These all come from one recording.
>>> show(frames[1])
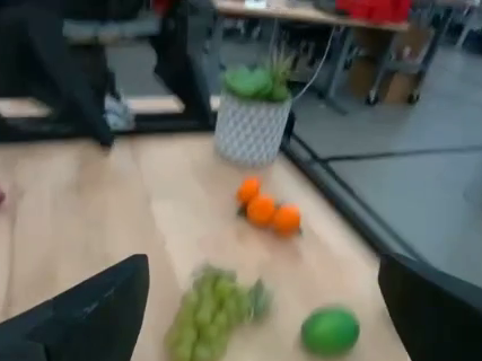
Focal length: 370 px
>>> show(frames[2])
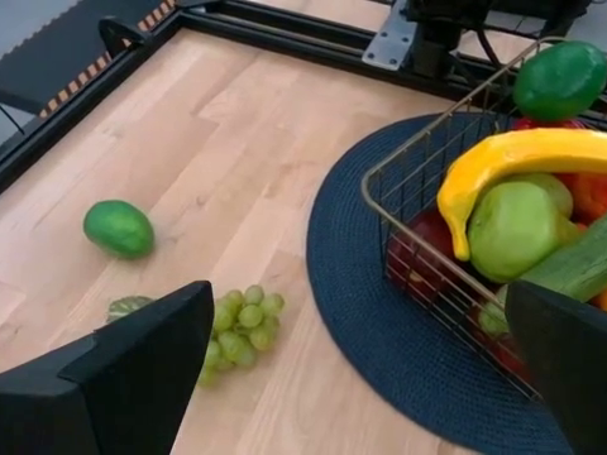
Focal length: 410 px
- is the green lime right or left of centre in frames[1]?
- right
